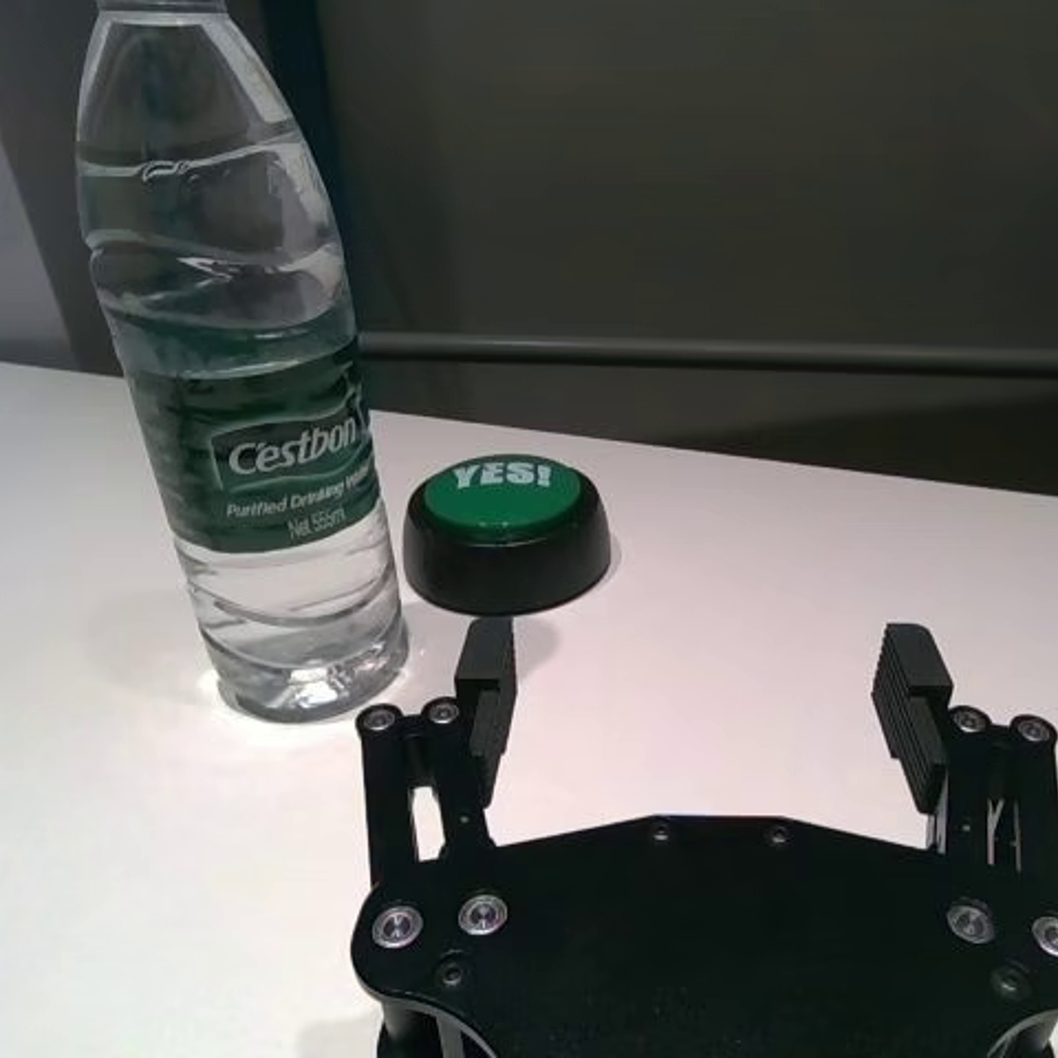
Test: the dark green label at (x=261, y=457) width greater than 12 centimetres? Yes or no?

no

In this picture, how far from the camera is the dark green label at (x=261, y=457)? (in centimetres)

22.8

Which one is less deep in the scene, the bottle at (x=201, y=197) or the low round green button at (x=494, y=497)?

bottle

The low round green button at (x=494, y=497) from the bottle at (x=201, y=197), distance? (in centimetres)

15.3

